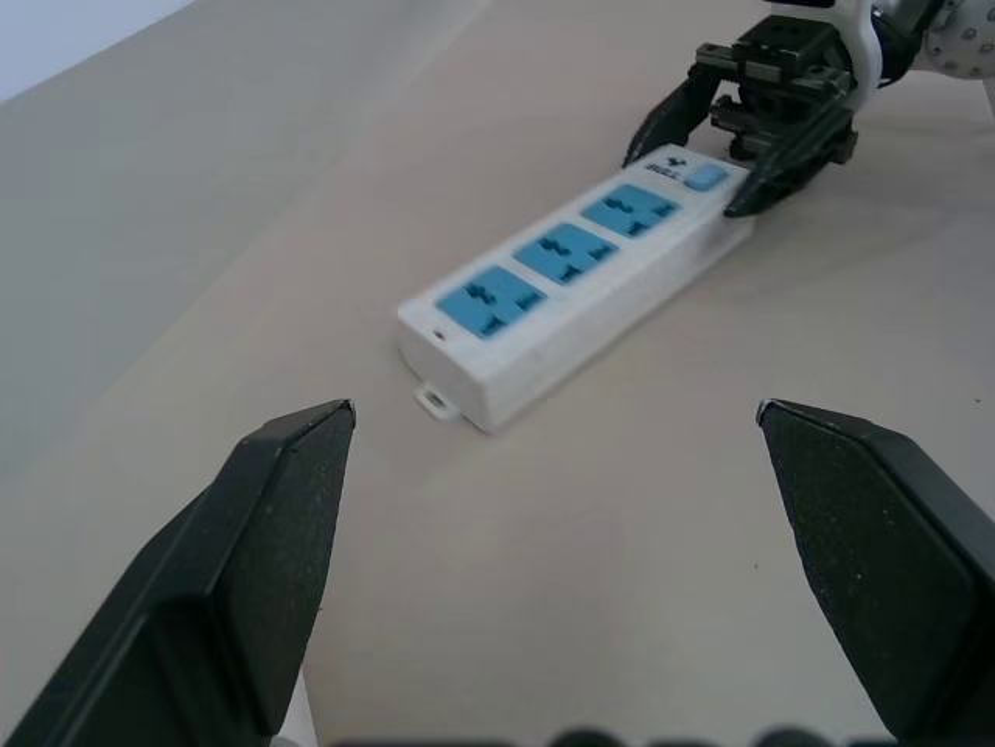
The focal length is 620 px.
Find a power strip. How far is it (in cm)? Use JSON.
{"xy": [513, 322], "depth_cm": 24.5}
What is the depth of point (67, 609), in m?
0.215
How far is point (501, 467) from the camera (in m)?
0.233
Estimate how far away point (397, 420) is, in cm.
25.5
